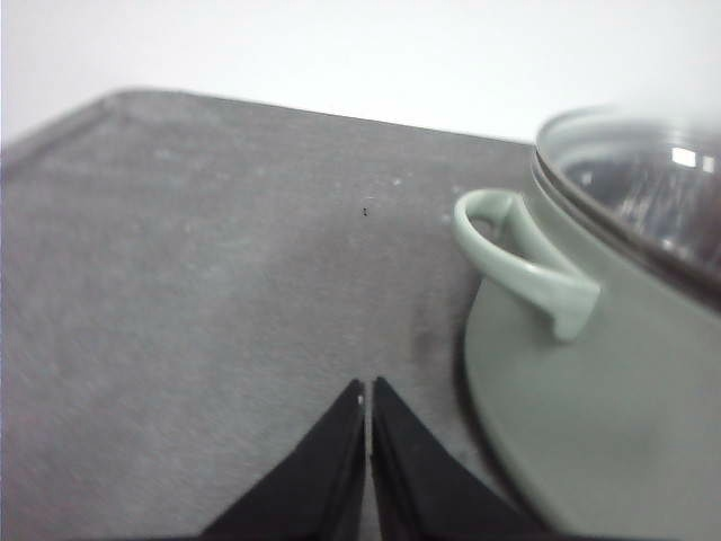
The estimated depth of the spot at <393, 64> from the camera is 68.5 centimetres.
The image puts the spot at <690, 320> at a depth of 15.3 centimetres.
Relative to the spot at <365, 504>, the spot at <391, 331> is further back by 10.9 centimetres.
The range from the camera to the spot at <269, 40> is 67.4 centimetres.
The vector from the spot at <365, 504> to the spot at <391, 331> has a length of 12.8 centimetres.
